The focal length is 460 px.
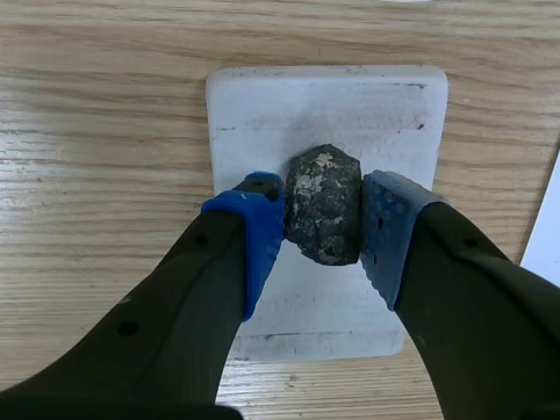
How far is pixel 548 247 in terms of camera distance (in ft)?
0.513

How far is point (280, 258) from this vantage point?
13.6 centimetres

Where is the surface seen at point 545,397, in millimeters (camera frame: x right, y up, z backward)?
(43, -30, -74)

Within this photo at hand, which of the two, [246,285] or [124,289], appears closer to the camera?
[246,285]

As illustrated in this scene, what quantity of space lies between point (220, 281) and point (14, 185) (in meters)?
0.078

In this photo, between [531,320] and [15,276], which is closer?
[531,320]

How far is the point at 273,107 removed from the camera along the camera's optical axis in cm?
11.3

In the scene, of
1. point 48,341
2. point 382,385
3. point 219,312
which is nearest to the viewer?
point 219,312

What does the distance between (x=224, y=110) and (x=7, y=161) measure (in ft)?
0.225

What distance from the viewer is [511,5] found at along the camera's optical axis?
116 millimetres

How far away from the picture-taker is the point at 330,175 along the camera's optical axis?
0.421ft

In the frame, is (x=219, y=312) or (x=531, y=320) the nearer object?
(x=531, y=320)

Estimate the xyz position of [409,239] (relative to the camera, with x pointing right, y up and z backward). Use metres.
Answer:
(0.031, -0.007, -0.110)

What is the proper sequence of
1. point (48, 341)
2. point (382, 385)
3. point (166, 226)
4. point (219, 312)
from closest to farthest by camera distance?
point (219, 312)
point (166, 226)
point (48, 341)
point (382, 385)

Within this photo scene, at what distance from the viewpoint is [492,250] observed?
9.7cm

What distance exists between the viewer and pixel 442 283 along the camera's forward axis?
101 mm

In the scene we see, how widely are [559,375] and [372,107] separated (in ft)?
0.231

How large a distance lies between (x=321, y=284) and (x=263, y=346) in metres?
0.032

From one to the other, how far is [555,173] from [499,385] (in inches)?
3.35

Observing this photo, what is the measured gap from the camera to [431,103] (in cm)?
11.5

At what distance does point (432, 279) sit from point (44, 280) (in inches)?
4.89

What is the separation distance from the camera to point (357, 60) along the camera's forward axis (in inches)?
4.77

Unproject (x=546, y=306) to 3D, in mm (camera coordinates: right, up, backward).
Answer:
(46, -17, -78)
